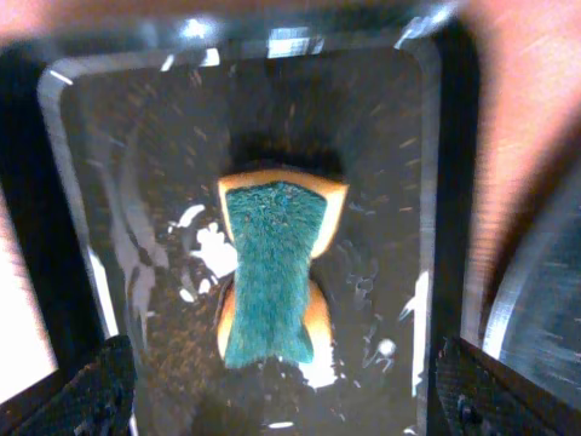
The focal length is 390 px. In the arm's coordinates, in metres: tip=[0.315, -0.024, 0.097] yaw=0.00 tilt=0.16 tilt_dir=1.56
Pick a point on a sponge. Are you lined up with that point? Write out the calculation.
Sponge: at (281, 205)
Where the gripper would land: (283, 246)
Gap right in the image ≈ -0.001 m
Gap up in the image ≈ 0.018 m
Image right, in the arm's axes = (cos(yaw), sin(yaw)) = (cos(0.00), sin(0.00)) = (1.000, 0.000)
Image up, in the arm's axes = (-sin(yaw), cos(yaw)) = (0.000, 1.000)
Move = gap right × image right + gap up × image up = -0.001 × (1.000, 0.000) + 0.018 × (0.000, 1.000) = (-0.001, 0.018) m
Goal = tip + move = (0.315, -0.024) + (-0.001, 0.018) = (0.314, -0.006) m
Length of the move = √((-0.001)² + 0.018²) = 0.018 m
Lined up (within 0.02 m)? 0.018 < 0.02, so yes
